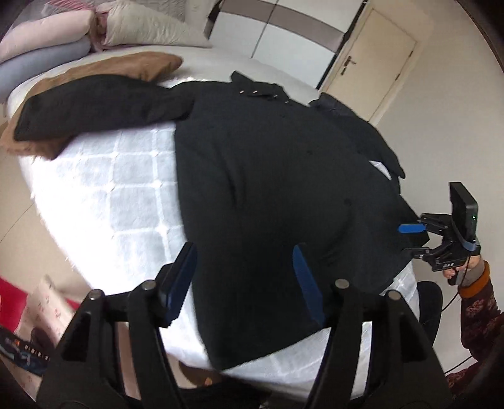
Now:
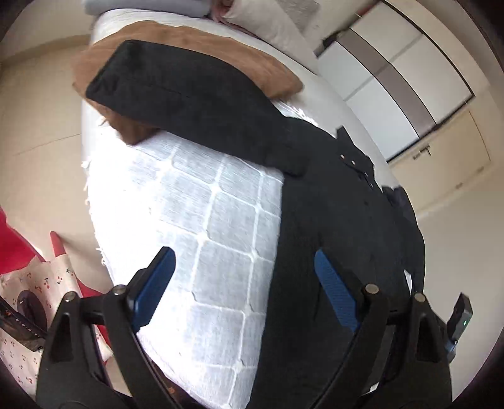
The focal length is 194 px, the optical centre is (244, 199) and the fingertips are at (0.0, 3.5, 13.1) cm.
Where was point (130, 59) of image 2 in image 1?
[33, 106]
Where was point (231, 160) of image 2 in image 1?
[125, 132]
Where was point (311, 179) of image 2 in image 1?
[201, 116]
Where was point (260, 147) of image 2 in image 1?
[139, 111]
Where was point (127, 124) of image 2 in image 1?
[44, 144]
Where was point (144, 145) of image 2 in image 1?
[61, 154]
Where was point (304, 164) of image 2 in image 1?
[188, 106]
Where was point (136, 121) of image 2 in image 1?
[51, 140]
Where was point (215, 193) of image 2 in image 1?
[115, 157]
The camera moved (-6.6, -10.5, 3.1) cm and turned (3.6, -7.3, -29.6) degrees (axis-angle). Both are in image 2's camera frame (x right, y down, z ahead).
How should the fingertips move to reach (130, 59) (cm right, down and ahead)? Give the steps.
Same point in image 1: (33, 106)
Lens distortion: too large to triangulate
Depth by eye ≈ 13.6 cm
Right of the camera ≈ -12.0 cm
Down from the camera ≈ -14.8 cm
From the fingertips = (right, down, depth) - fingertips = (-12.0, -14.8, 13.6) - (0.0, 3.5, 13.1) = (-12.0, -18.3, 0.5) cm
Between the fingers? no
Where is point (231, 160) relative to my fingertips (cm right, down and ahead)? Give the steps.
Same point in image 1: (125, 132)
Lens distortion: too large to triangulate
Depth by eye ≈ 23.4 cm
Right of the camera = (x - centre x) · depth / focal length = (231 - 244) · 23.4 / 194 = -1.6 cm
Down from the camera = (y - centre y) · depth / focal length = (160 - 199) · 23.4 / 194 = -4.7 cm
From the fingertips = (right, down, depth) - fingertips = (-1.6, -4.7, 23.4) - (0.0, 3.5, 13.1) = (-1.6, -8.2, 10.3) cm
Between the fingers? no
